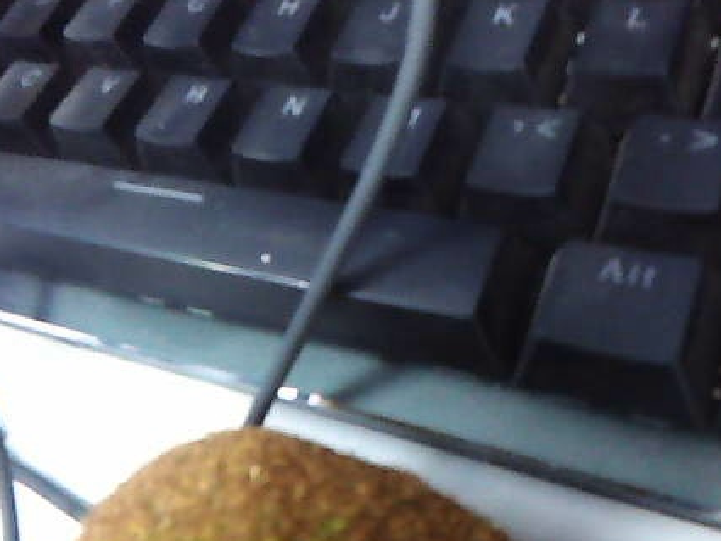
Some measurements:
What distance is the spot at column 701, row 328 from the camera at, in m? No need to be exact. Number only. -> 0.09
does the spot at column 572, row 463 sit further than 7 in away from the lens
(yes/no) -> No
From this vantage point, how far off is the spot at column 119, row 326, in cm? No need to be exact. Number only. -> 13
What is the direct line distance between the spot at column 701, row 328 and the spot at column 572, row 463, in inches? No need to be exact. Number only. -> 1
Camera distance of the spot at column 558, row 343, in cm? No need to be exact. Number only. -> 9
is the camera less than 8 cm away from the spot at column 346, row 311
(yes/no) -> No
